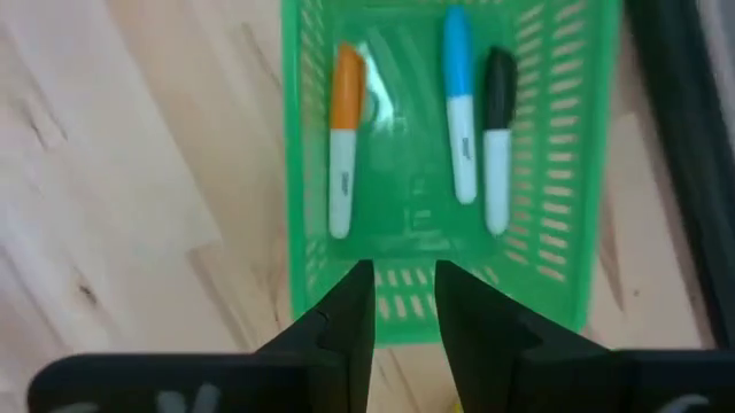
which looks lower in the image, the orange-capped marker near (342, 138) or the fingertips The fingertips.
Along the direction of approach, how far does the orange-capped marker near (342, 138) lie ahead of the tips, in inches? 2.9 inches.
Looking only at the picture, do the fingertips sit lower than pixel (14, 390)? No.
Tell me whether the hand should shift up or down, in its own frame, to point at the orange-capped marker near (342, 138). Up.
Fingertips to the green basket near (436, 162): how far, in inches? 3.5 inches.
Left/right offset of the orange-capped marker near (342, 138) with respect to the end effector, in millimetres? 22 millimetres to the left.
